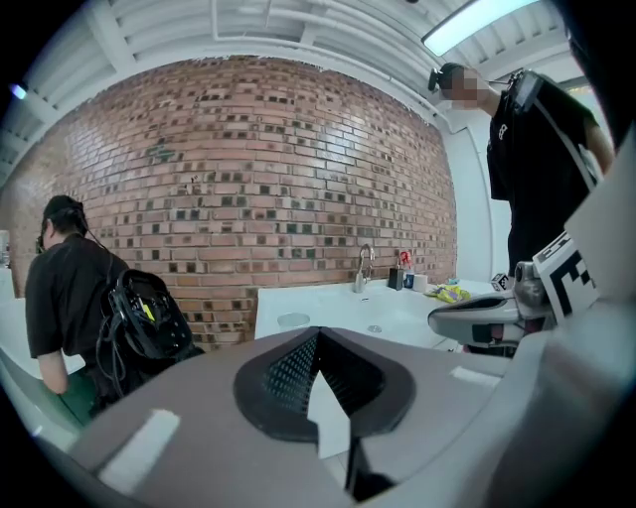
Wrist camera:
Input: What's the distance to the surface at <352, 344> from the camera position? Give it in inches.
Output: 2.9 in
Input: For this image, determine the depth of the surface at <355, 142>. Give it in inches.
Output: 31.9 in
Input: What's the distance to the surface at <402, 147> from the camera position? Give it in inches.
Output: 37.6 in
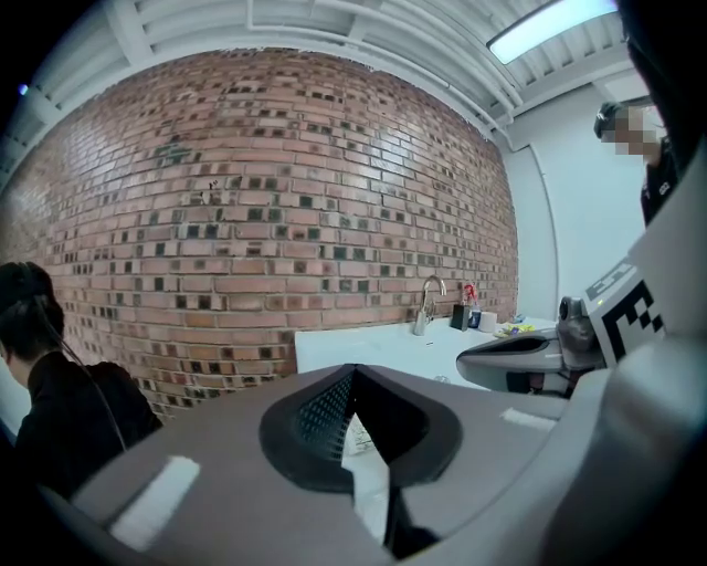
Input: What's the distance to the surface at <336, 396> from the camera position? Give it in inches.
Output: 3.1 in
Input: For this image, determine the depth of the surface at <372, 243>. Give it in inches.
Output: 25.7 in
Input: What's the distance to the surface at <390, 168> from the camera position? Give it in inches.
Output: 26.6 in
